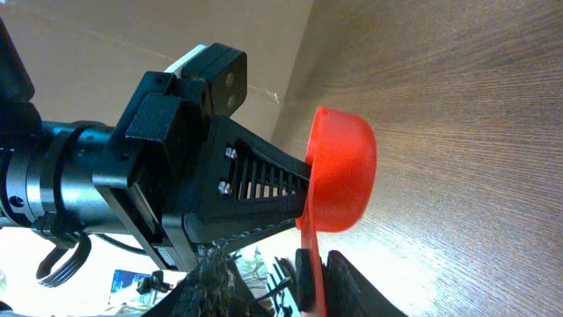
I want to know how far pixel (319, 37) is from the camera. Tell me briefly.
0.689m from the camera.

Estimate the distance from the camera to pixel (319, 77). Tell me briefly.
Somewhere near 0.623m.

Is the camera closer to pixel (478, 257) than to pixel (101, 166)?
Nope.

At what distance from the camera does pixel (514, 79) appear? Tell me briefly.
Pixel (514, 79) sits about 0.216m away.

what's the real distance pixel (416, 60) to pixel (101, 166)
Tell me briefly.
Somewhere around 0.342m.

Tell me the distance from the viewpoint to pixel (416, 60). Tell me briefly.
Roughly 0.330m from the viewpoint.

distance camera pixel (191, 159)
Tell me briefly.
The camera is 0.136m from pixel (191, 159).

